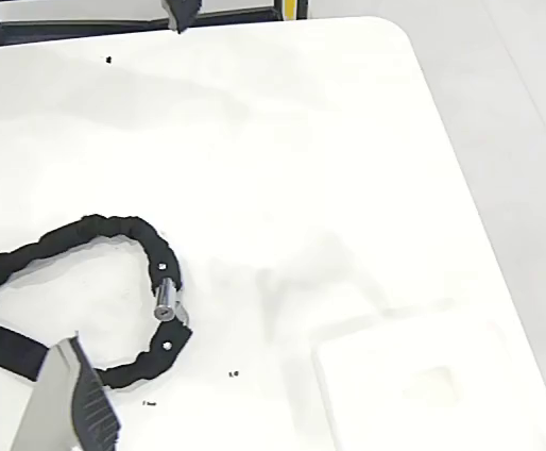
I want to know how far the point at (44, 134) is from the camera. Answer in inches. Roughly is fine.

25 inches

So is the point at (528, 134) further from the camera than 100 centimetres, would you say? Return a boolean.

true

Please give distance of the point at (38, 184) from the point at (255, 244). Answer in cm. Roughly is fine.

24 centimetres

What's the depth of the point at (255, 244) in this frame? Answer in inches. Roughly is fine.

22 inches

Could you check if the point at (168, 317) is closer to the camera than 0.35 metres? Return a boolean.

false

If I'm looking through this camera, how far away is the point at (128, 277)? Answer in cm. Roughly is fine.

55 centimetres

